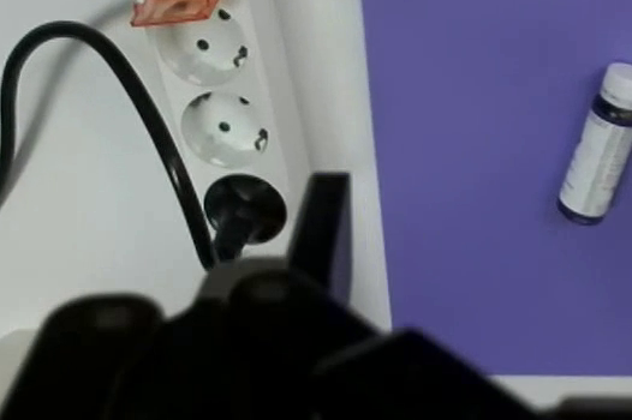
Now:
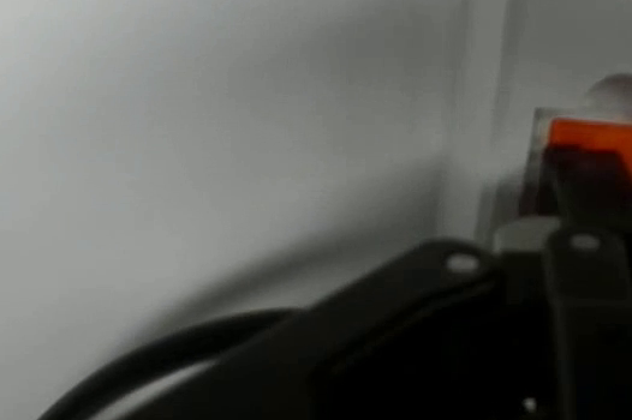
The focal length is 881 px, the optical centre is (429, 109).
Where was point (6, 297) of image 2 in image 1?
out of view
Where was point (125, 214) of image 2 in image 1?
[17, 2]
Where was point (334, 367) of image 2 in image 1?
on the gripper
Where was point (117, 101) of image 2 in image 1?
out of view
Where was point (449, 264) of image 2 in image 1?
on the gripper
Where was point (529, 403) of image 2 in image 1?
on the gripper
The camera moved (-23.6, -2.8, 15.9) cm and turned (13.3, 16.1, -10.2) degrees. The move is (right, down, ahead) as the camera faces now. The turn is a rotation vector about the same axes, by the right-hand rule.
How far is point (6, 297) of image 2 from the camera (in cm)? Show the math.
Match in image 1: out of view, so can't triangulate
Depth ≈ 20.2 cm
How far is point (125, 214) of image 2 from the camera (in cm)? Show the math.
Match in image 1: (17, 2)
Lens distortion: small
With the camera's turn undone = (17, 2) rotated by (-13.3, -16.1, 10.2) degrees = (-319, 97)
Parallax in x = -319 − 125 = -444 px
Pixels from centre = -319 − 429 = -748 px
Depth = (focal length × move right − pixels from centre × move ahead) ÷ parallax = (881 × (-23.6) − (-748) × 15.9) ÷ (-444) = (-20791.6 − (-11893.2)) ÷ (-444) = -8898.4 ÷ (-444) = 20.0 cm
